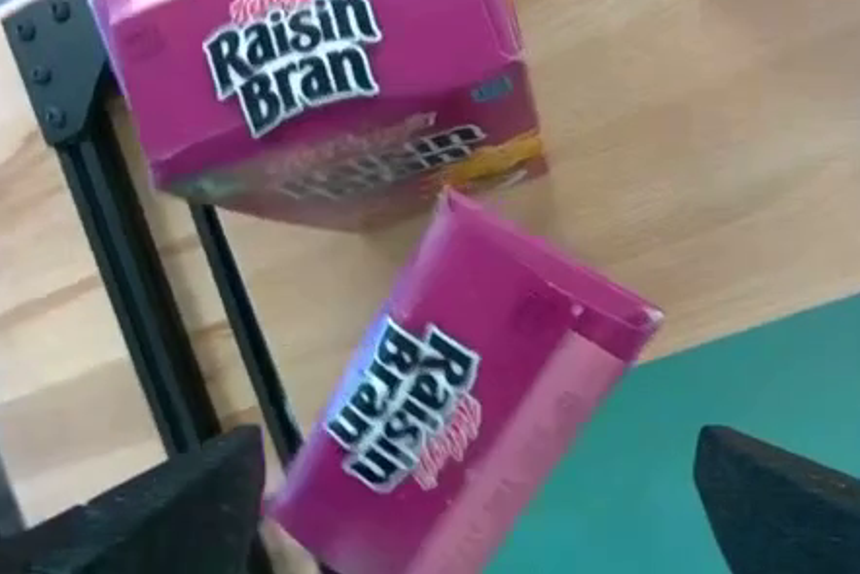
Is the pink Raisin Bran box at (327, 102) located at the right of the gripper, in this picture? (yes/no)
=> No
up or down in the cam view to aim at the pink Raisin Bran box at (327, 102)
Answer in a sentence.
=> That's a move up.
